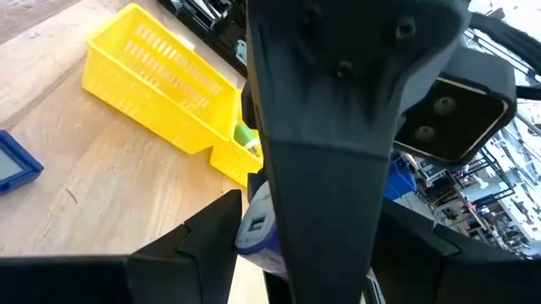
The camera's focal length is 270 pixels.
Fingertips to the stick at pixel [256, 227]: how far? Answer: 3.0 cm
